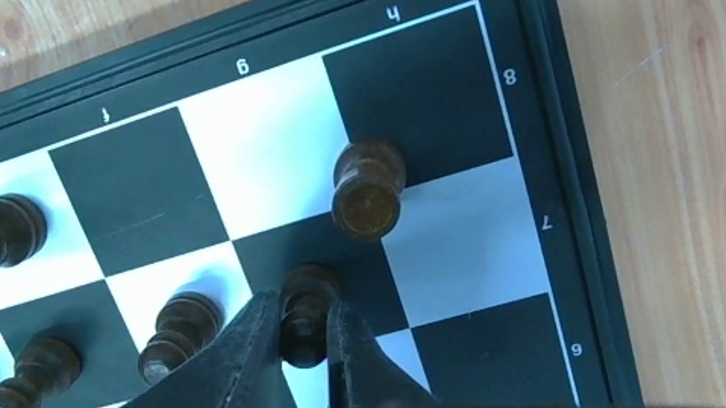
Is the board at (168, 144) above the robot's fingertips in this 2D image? Yes.
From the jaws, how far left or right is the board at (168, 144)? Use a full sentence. In the left-right direction, the board at (168, 144) is displaced from the claw by 3.3 centimeters left.
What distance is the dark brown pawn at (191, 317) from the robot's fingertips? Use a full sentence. The straight-line distance between the gripper tips and the dark brown pawn at (191, 317) is 3.1 centimeters.
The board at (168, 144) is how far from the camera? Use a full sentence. From where the picture was taken, the board at (168, 144) is about 15.5 centimeters away.
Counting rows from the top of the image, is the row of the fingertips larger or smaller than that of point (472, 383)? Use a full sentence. The row number is smaller for the fingertips.
